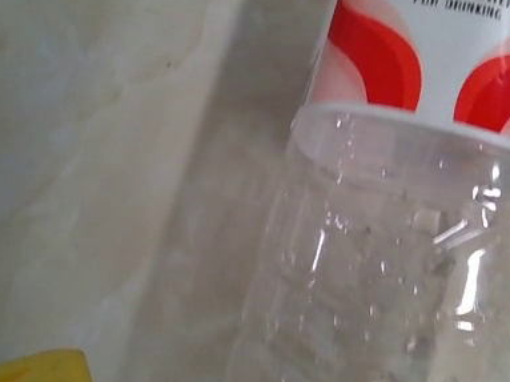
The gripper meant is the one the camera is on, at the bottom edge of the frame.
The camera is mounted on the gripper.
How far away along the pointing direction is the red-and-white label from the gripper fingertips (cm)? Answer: Roughly 4.5 centimetres
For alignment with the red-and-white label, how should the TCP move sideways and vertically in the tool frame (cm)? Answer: Right: 3.1 centimetres, up: 5.2 centimetres
